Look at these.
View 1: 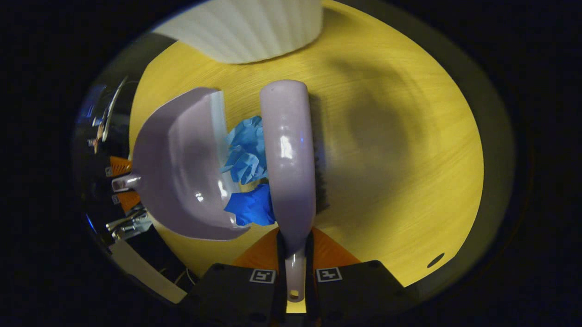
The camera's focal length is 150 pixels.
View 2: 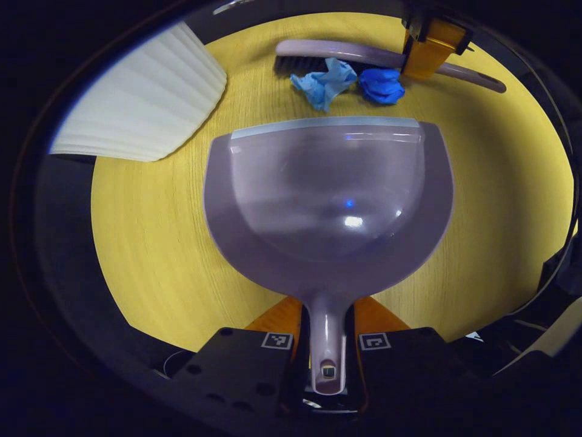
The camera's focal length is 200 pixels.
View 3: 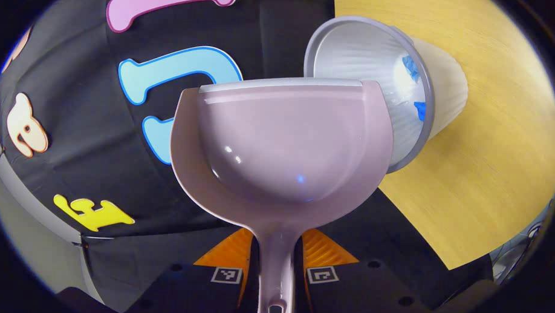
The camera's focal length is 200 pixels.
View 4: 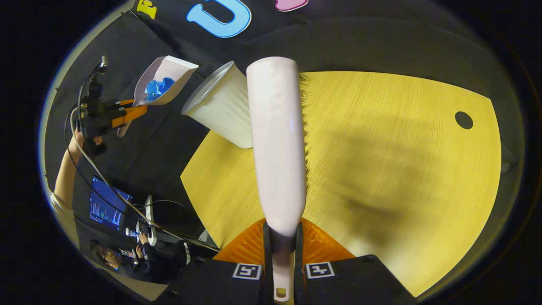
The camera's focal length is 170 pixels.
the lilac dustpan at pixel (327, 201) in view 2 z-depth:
0.156m
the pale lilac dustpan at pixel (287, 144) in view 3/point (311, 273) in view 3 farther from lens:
the pale lilac dustpan at pixel (287, 144) in view 3
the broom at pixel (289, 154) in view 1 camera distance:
0.095m
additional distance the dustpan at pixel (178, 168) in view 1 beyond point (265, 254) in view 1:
0.125m
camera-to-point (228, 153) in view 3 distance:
0.170m
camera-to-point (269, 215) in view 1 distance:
0.125m
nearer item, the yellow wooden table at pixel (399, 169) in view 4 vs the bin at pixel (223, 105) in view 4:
the yellow wooden table
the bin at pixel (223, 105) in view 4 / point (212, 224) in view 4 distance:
0.432m
